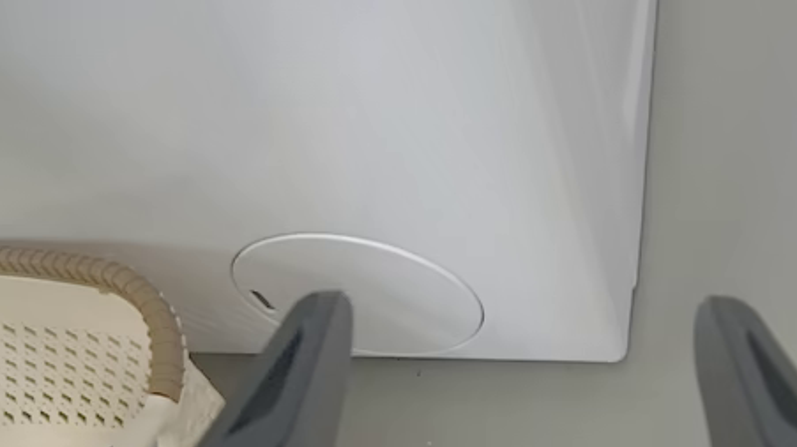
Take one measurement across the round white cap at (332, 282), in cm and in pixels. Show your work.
Actual span ≈ 10.5 cm
Endpoints: (244, 248), (470, 337)
Span in the image = sqrt((470 - 244)^2 + (337 - 248)^2) = 243 px
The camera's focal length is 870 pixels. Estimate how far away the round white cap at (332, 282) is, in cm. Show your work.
Depth = focal length * actual span / span in the image = 870 * 10.5 / 243 = 37.6 cm
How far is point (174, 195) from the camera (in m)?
0.310
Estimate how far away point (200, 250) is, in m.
0.342
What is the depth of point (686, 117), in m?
0.472
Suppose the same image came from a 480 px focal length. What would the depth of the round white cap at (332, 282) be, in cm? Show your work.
Depth = focal length * actual span / span in the image = 480 * 10.5 / 243 = 20.7 cm
